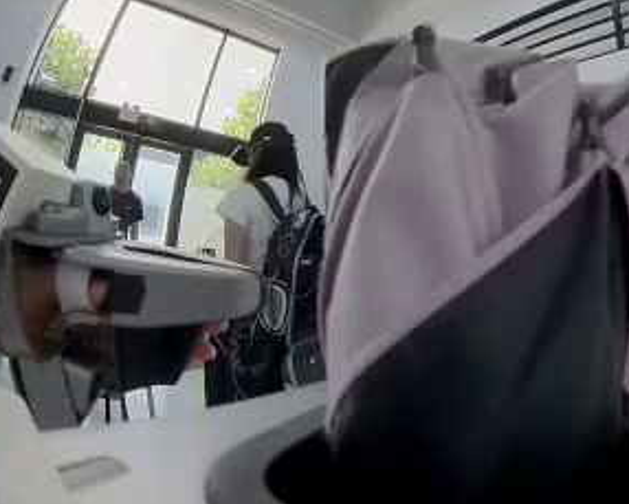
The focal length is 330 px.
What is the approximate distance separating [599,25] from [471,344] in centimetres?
317.3

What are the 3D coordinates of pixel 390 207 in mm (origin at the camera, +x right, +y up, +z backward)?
(16, 9, -71)

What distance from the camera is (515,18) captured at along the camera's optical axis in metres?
2.366

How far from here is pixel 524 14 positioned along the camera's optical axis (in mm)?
2272

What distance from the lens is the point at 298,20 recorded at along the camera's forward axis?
14.759 ft

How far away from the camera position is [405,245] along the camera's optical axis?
0.229 feet

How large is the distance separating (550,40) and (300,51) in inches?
151.14

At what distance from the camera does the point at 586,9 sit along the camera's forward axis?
1.678m

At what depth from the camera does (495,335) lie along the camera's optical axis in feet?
0.190

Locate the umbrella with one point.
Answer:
(489, 256)

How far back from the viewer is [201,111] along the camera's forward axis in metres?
4.808

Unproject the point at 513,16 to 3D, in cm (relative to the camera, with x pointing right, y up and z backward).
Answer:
(174.9, 238.0, -239.1)

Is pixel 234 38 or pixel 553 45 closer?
pixel 553 45

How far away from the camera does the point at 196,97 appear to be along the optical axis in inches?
187.85

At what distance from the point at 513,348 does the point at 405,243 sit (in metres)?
0.032

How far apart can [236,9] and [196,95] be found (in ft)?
4.430
